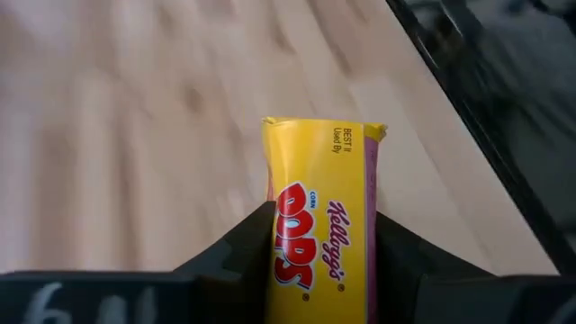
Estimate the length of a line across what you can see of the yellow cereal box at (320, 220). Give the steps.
Real span: about 2.7 cm
Edges: (274, 220), (374, 220)
Apparent span = 374 - 274 = 100 px
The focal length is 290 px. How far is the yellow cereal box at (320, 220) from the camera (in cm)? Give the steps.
Distance = focal length * real span / apparent span = 290 * 2.7 / 100 = 7.8 cm
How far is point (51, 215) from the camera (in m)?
0.257
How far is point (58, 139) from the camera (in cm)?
29.0
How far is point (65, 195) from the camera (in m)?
0.265
